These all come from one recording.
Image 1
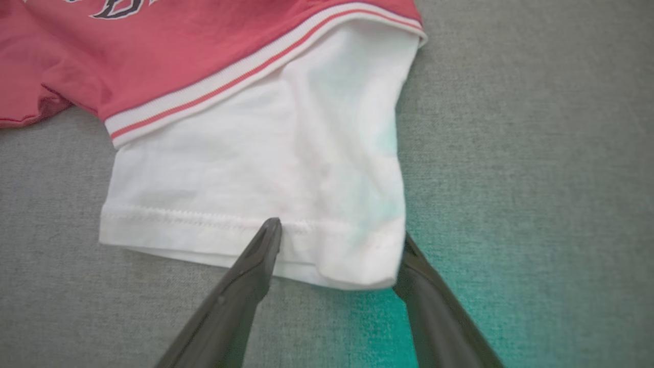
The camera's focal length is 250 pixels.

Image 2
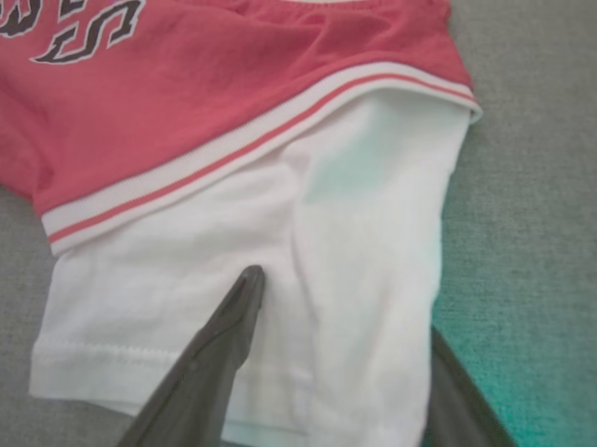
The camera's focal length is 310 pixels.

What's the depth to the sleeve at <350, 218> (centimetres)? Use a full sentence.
The sleeve at <350, 218> sits 9.6 cm from the camera.

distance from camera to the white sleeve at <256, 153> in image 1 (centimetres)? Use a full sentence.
The white sleeve at <256, 153> in image 1 sits 11.4 cm from the camera.

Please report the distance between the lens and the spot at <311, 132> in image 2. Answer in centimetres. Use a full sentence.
From the lens, the spot at <311, 132> in image 2 is about 11.3 cm away.

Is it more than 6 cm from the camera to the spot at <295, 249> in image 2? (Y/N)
Y

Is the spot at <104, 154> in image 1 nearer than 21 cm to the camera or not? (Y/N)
Y

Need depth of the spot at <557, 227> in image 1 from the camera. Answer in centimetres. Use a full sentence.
The camera depth at the spot at <557, 227> in image 1 is 9.4 cm.

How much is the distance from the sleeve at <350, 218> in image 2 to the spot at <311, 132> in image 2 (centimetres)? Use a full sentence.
Measured in 3D, the distance from the sleeve at <350, 218> in image 2 to the spot at <311, 132> in image 2 is 3.7 cm.

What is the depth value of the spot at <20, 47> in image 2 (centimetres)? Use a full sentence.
The image puts the spot at <20, 47> in image 2 at a depth of 17.4 cm.

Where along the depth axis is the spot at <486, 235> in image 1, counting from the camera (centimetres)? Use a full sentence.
The distance from the camera to the spot at <486, 235> in image 1 is 9.6 cm.

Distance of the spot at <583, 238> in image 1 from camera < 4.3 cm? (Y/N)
N

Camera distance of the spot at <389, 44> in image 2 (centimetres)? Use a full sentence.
The spot at <389, 44> in image 2 sits 13.1 cm from the camera.

